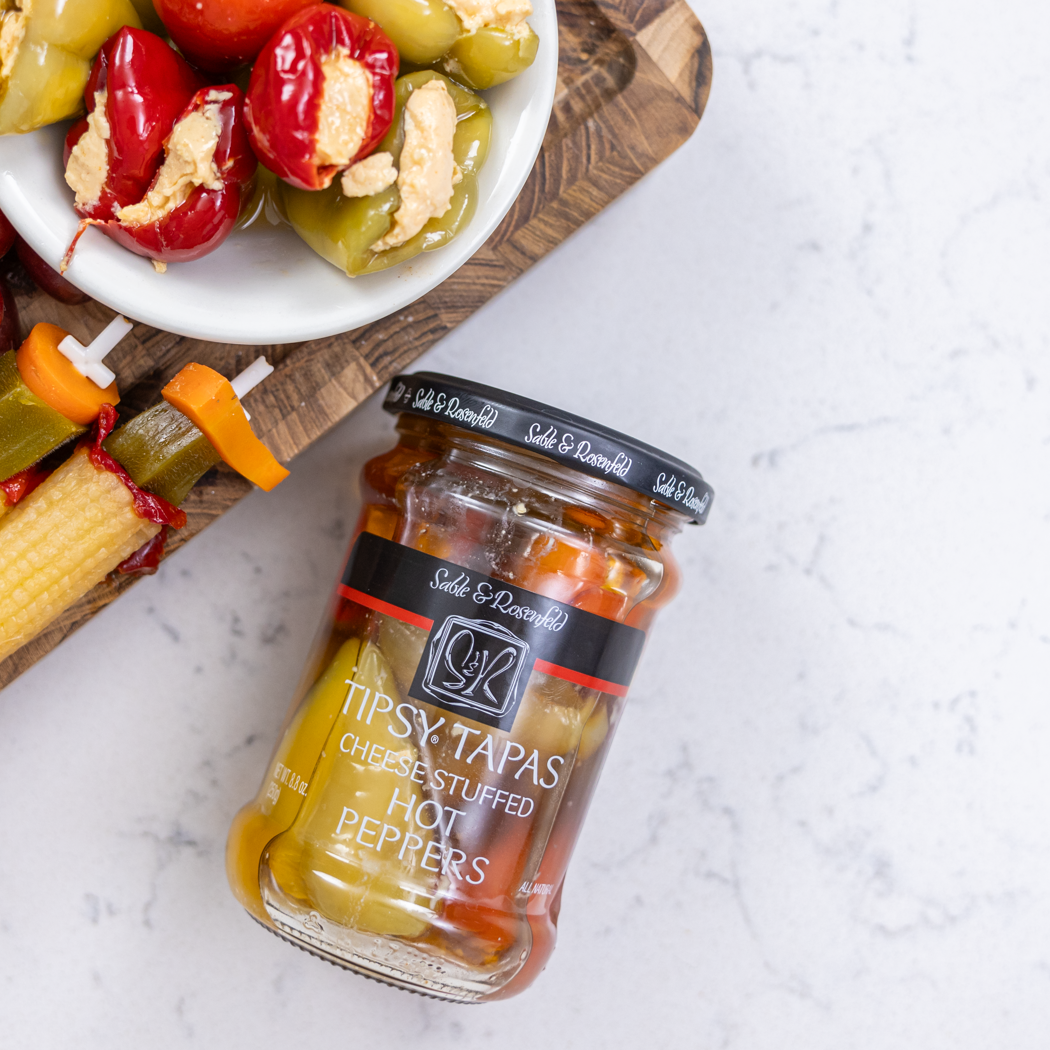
dist the glass jar at pixel (x=465, y=691) to the black jar lid at pixel (x=554, y=439) = 5.4cm
camera range to the cheese-stuffed red pepper at pixel (x=158, y=155) = 31.4cm
d(the baby corn at pixel (x=2, y=593), the white ceramic bowl at pixel (x=267, y=257)) = 9.2cm
point (x=194, y=184)–the cheese-stuffed red pepper at pixel (x=158, y=155) distance = 0.9cm
the glass jar at pixel (x=465, y=691) distance from viewpoint = 34.1cm
